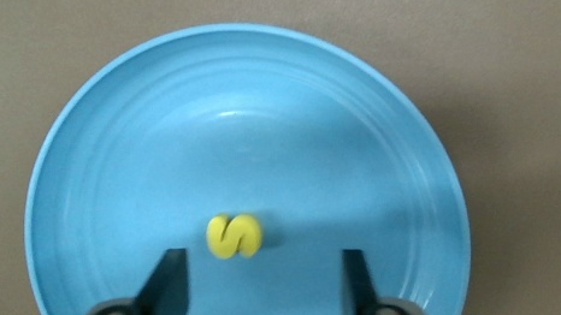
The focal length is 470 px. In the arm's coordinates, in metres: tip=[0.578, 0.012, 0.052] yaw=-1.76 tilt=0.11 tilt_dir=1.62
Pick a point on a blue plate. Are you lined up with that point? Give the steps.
Blue plate: pixel (260, 120)
Where the gripper would land: (283, 214)
Offset right in the image ≈ -0.010 m
Offset up in the image ≈ 0.045 m
Image right, in the arm's axes = (cos(yaw), sin(yaw)) = (cos(-1.76), sin(-1.76)) = (-0.188, -0.982)
Image up, in the arm's axes = (-sin(yaw), cos(yaw)) = (0.982, -0.188)
Move = offset right * image right + offset up * image up = -0.010 * (-0.188, -0.982) + 0.045 * (0.982, -0.188) = (0.046, 0.001) m
Goal = tip + move = (0.578, 0.012) + (0.046, 0.001) = (0.624, 0.013) m
Length of the move = sqrt(0.046^2 + 0.001^2) = 0.046 m
Lined up (within 0.02 m)? 0.046 >= 0.02, so no
